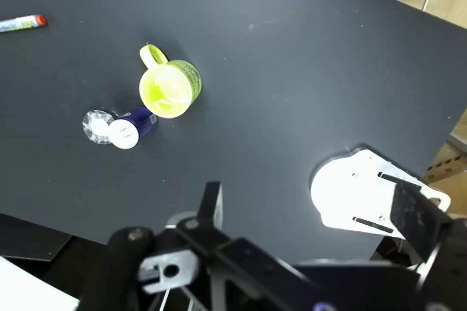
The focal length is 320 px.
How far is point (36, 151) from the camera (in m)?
0.68
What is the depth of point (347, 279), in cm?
9.0
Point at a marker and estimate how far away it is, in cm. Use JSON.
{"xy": [33, 20], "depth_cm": 55.7}
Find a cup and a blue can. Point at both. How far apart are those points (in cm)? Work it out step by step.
Cup: pixel (171, 79), depth: about 57.3 cm
Blue can: pixel (133, 124), depth: about 53.1 cm
Offset in the image plane: about 10.2 cm
Depth offset = 57.3 - 53.1 = 4.2 cm
Distance = sqrt(offset in the image plane^2 + depth offset^2) = sqrt(10.2^2 + 4.2^2) = 11.0 cm
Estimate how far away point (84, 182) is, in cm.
69.8
